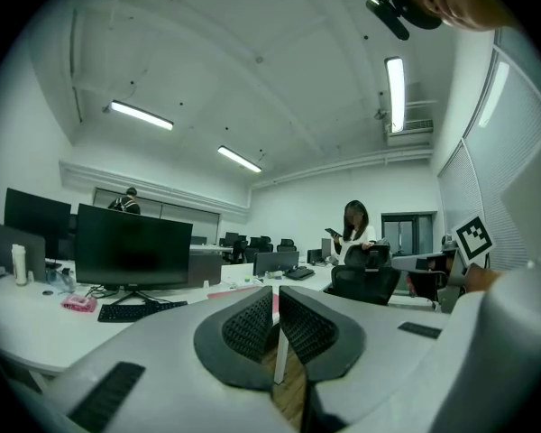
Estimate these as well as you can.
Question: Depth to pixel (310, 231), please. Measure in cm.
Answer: 331.0 cm.

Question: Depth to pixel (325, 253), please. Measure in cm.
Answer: 230.9 cm.

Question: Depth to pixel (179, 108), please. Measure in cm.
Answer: 198.4 cm.

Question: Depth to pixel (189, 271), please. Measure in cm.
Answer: 82.1 cm.

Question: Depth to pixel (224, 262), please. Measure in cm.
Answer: 365.1 cm.

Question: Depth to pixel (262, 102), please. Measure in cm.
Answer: 200.9 cm.

